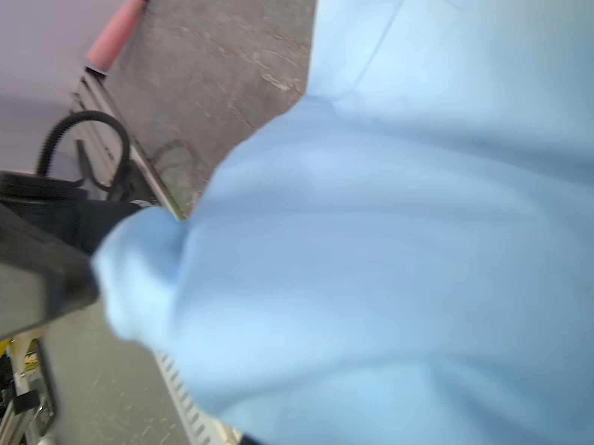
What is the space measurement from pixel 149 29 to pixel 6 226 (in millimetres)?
335

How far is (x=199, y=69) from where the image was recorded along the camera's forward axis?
262 mm

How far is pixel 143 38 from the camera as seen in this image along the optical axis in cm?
31.9

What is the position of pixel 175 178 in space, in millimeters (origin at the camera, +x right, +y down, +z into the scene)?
(-136, -46, 277)

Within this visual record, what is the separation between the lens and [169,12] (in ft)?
0.962

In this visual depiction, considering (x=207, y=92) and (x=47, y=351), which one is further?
(x=47, y=351)

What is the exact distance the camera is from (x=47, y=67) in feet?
1.214

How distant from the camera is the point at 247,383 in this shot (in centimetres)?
7.6

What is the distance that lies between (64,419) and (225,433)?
36.4cm

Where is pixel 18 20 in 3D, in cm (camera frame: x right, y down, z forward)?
(-37.3, -25.3, 32.0)

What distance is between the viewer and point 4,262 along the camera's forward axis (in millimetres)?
71

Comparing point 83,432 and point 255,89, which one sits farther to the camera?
point 83,432

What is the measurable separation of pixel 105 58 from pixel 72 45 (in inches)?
4.71

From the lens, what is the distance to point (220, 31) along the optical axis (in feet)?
0.811

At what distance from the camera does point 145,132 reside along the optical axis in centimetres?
31.0

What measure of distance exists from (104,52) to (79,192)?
0.224 meters

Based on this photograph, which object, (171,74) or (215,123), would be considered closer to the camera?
(215,123)

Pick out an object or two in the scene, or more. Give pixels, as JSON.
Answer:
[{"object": "jacket fabric", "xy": [392, 232]}]
